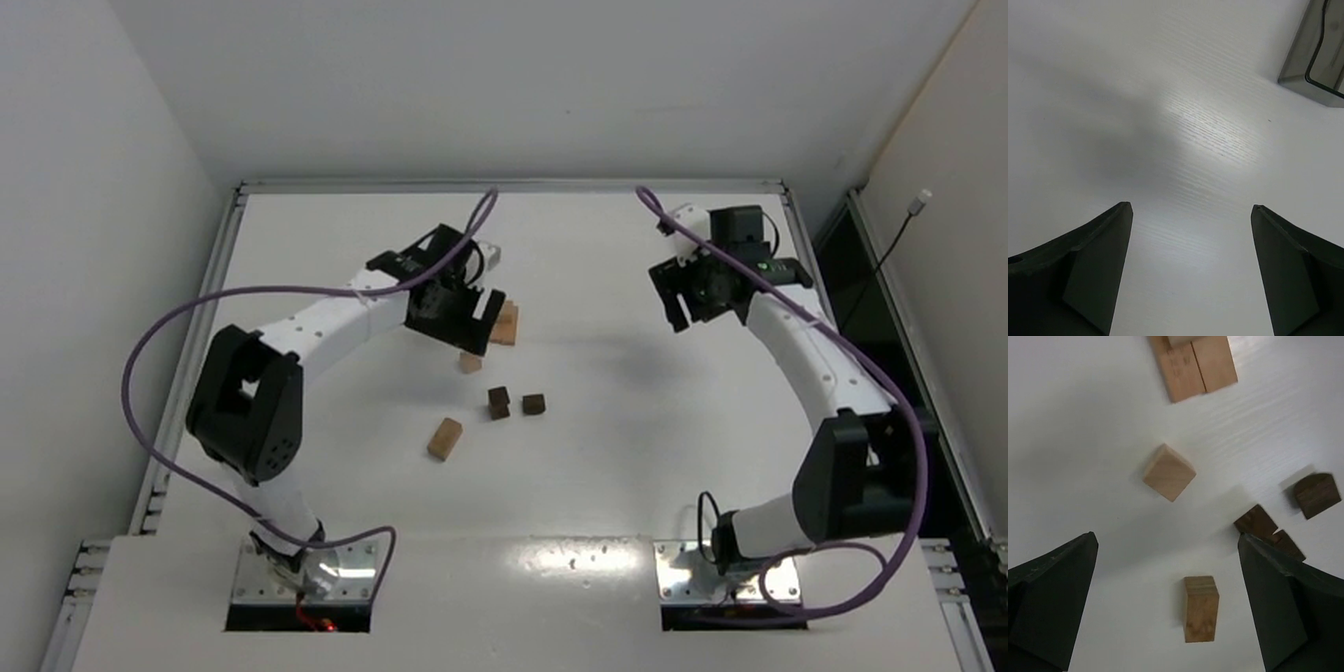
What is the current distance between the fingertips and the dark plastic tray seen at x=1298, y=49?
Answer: 0.217 m
